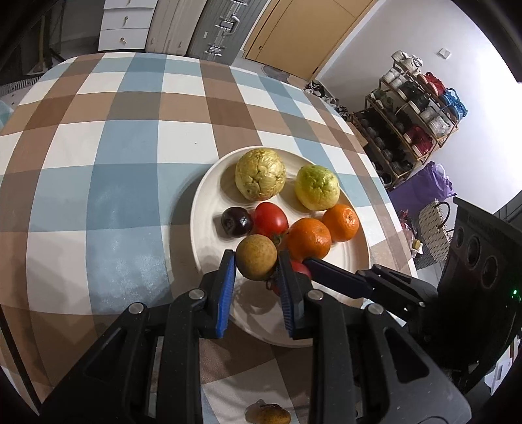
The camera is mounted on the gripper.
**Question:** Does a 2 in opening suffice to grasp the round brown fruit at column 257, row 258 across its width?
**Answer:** yes

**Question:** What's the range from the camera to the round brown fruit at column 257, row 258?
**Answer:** 10.6 cm

